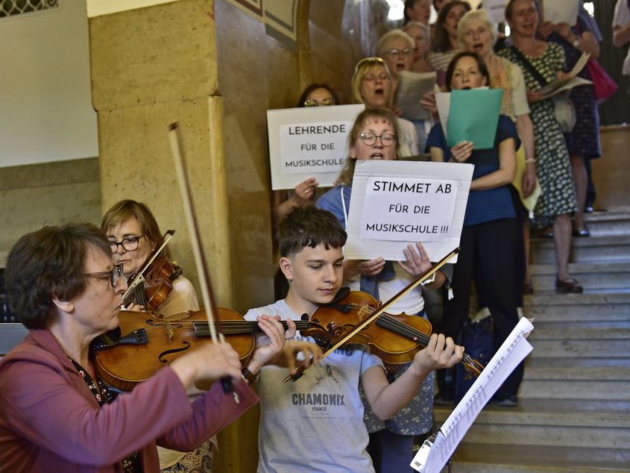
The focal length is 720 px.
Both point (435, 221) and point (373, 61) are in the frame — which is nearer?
point (435, 221)

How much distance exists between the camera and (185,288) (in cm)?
259

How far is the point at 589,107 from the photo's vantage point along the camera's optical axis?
5168 millimetres

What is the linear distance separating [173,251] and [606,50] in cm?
709

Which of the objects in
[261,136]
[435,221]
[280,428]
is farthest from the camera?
[261,136]

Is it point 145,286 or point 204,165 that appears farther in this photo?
point 204,165

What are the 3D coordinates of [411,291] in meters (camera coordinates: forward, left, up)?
(2.86, -0.38, -0.22)

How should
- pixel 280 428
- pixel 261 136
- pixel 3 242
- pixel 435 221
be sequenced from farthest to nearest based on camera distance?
pixel 3 242, pixel 261 136, pixel 435 221, pixel 280 428

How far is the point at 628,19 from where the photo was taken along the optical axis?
5.19 m

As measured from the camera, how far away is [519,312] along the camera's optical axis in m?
4.11

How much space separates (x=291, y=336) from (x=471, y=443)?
1.99 m

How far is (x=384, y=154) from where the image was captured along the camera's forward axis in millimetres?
2932

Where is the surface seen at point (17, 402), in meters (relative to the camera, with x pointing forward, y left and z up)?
(1.48, 0.62, -0.34)

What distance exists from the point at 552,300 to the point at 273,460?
302 centimetres

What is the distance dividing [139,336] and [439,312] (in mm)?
2052

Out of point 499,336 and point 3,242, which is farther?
point 3,242

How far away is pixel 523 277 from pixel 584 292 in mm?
953

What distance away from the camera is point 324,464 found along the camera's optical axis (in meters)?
2.18

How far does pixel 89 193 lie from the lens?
175 inches

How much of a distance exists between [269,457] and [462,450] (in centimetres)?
174

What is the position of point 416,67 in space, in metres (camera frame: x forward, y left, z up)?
(4.92, -0.69, 1.15)

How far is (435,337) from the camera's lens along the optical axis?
203 cm

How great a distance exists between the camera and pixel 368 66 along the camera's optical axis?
12.2 ft
